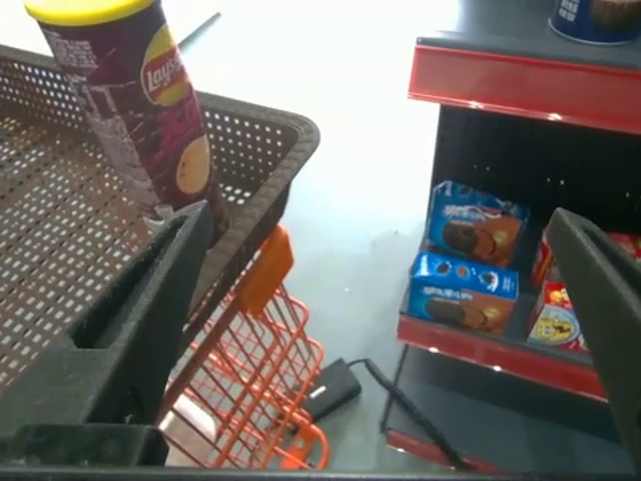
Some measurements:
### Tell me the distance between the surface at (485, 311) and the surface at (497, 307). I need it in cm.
0.8 centimeters

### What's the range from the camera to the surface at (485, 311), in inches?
9.9 inches

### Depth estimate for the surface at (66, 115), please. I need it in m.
0.488 meters

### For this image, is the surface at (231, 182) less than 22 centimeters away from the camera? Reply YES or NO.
NO

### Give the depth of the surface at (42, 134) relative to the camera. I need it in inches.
19.8 inches

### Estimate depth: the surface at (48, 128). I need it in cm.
50.8 centimeters

